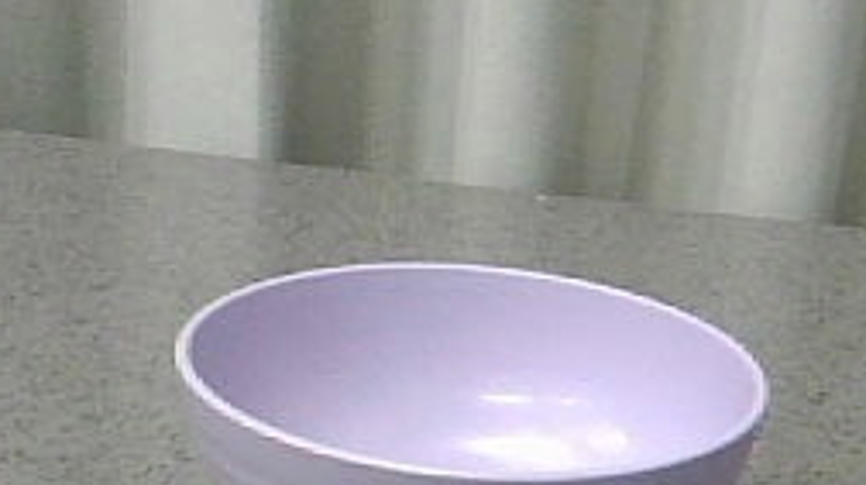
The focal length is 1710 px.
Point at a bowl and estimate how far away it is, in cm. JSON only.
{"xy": [544, 390], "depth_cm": 45.1}
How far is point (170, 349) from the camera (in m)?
0.532
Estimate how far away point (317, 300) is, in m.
0.432
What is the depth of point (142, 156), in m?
0.734
